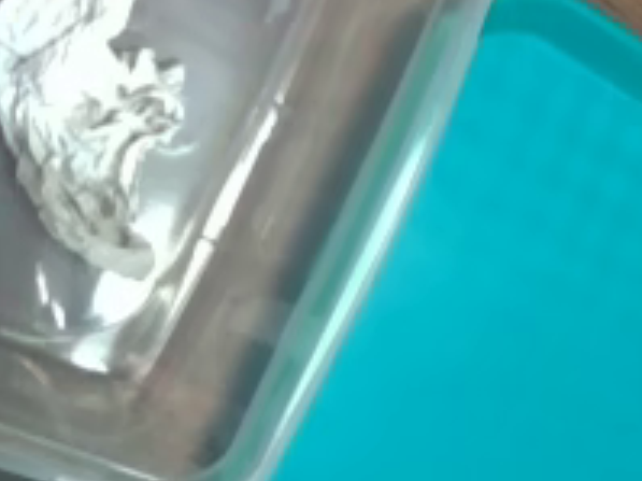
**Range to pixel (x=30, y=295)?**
31.9cm

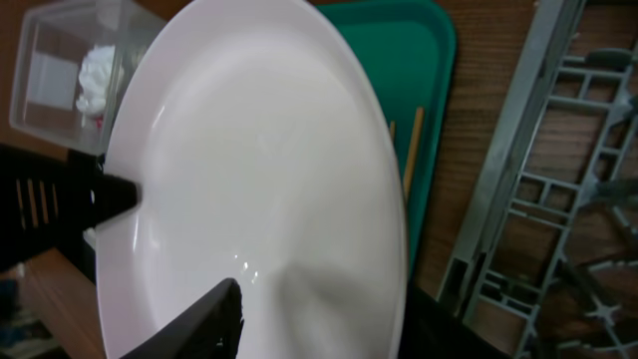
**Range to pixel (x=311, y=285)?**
10.8cm

